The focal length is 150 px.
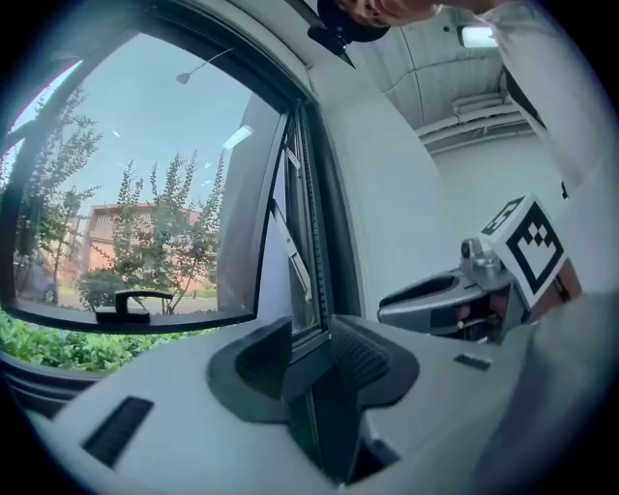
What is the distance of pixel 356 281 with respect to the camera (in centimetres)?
30.5

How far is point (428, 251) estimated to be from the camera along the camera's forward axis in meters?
0.230

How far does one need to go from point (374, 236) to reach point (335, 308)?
0.178 m

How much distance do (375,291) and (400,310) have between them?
171 millimetres

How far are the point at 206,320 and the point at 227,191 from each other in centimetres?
32.7

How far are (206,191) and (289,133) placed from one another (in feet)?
1.155

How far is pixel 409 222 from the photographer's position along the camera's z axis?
0.850 ft

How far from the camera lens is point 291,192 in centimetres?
41.2

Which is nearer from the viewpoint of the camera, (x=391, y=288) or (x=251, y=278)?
(x=391, y=288)

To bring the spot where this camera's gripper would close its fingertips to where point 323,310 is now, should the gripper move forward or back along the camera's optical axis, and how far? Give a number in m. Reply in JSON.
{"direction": "forward", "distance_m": 0.151}

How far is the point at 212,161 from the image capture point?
297 millimetres

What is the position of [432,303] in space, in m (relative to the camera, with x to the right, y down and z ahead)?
(0.107, 0.050, 0.100)

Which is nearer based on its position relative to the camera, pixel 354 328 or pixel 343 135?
pixel 354 328

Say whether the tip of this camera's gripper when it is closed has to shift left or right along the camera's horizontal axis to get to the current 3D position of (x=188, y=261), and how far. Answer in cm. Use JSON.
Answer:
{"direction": "left", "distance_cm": 27.9}

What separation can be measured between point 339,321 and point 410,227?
0.855ft

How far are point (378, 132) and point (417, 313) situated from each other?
0.434 meters

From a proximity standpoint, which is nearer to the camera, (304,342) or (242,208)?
(304,342)

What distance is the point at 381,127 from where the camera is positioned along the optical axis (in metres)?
0.312

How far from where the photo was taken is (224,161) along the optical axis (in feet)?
1.060

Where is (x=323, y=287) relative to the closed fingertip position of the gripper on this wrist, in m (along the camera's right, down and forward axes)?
(0.016, 0.026, 0.157)

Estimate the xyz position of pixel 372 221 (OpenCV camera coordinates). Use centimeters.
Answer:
(14.0, -5.4, 30.9)

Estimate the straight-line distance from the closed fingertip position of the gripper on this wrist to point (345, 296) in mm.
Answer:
191

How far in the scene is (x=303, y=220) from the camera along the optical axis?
332 millimetres

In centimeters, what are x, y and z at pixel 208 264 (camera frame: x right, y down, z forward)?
(-24.2, 4.5, 30.3)

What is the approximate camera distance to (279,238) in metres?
0.394

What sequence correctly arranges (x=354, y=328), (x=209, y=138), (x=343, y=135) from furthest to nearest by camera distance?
(x=343, y=135), (x=209, y=138), (x=354, y=328)

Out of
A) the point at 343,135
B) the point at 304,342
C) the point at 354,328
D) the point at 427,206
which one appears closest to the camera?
the point at 354,328
